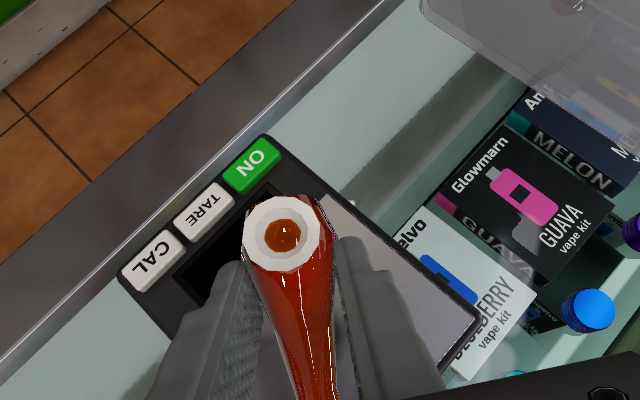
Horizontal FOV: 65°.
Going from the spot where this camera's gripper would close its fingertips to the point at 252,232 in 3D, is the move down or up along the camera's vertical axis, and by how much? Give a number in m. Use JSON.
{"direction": "up", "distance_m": 0.018}

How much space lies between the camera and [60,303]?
0.27 meters

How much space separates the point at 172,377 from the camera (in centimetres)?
11.1

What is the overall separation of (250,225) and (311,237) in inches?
0.82

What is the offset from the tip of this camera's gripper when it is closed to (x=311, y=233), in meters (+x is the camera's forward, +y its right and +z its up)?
(-0.021, 0.006, 0.018)

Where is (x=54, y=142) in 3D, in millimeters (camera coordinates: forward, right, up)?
(1439, -764, 165)

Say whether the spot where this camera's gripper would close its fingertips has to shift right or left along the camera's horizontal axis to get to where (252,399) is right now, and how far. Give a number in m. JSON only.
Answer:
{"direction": "left", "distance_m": 0.021}

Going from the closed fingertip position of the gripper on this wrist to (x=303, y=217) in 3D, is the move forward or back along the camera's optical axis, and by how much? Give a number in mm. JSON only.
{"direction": "back", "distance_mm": 19}

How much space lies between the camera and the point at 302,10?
318mm

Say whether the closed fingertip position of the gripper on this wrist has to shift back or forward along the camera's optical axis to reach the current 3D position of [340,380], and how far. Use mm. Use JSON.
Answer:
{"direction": "forward", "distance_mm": 31}

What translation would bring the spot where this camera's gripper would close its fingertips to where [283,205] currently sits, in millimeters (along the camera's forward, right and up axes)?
(-17, -4, 27)

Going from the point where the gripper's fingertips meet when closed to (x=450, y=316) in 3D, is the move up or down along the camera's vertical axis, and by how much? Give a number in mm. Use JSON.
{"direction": "down", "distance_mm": 22}

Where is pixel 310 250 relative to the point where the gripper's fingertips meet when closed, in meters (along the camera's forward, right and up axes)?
(-0.023, 0.005, 0.013)

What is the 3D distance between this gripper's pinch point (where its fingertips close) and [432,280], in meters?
0.08

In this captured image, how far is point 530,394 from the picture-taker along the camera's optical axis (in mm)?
67

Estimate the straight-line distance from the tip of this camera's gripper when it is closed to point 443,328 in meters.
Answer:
0.08

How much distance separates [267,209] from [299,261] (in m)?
0.02

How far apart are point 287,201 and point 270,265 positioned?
0.073ft

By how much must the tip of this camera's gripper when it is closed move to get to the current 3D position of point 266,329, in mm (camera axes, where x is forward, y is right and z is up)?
(42, -16, -29)

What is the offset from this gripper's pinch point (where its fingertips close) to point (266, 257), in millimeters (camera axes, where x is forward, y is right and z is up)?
(-22, -9, 11)
